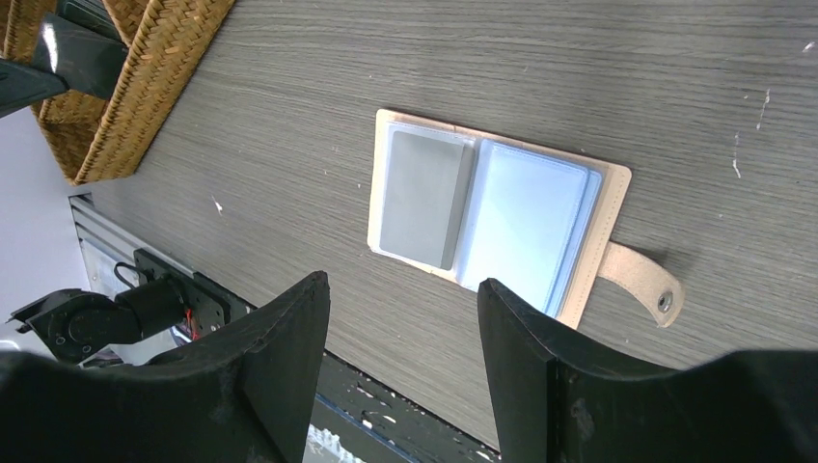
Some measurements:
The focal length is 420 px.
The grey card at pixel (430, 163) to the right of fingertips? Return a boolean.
true
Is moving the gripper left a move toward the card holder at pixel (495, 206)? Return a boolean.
false
